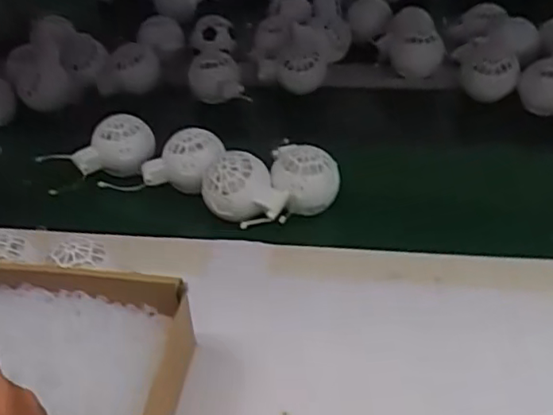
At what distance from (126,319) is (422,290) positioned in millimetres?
224

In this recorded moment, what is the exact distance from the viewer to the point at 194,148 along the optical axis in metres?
0.58

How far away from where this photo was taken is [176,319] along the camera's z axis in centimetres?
42.3

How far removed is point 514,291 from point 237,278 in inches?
8.40

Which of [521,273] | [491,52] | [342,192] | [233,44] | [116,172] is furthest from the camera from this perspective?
[233,44]

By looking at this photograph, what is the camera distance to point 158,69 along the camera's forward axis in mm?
749

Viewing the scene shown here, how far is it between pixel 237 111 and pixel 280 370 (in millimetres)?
380

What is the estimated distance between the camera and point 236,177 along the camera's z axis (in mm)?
541

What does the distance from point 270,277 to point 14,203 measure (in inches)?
11.12

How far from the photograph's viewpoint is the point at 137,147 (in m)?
0.61

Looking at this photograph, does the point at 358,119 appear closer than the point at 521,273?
No

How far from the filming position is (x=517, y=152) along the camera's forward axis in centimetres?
65.9

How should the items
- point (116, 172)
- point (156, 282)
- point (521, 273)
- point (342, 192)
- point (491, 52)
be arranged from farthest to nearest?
1. point (491, 52)
2. point (116, 172)
3. point (342, 192)
4. point (521, 273)
5. point (156, 282)

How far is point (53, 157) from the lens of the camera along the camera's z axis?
0.63 m

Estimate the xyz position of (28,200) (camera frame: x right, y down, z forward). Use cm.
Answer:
(-24.8, -0.7, 60.9)

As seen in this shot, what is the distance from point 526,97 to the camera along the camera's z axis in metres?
0.66

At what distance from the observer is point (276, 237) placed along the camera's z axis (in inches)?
20.83

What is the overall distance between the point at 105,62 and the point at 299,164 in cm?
35.0

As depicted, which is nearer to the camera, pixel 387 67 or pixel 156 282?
pixel 156 282

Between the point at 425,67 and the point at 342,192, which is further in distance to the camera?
the point at 425,67

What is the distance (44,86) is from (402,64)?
0.43 m

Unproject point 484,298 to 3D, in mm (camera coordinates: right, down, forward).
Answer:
(153, 67, 454)

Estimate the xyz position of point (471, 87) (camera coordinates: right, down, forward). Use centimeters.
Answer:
(22.2, -13.6, 70.2)
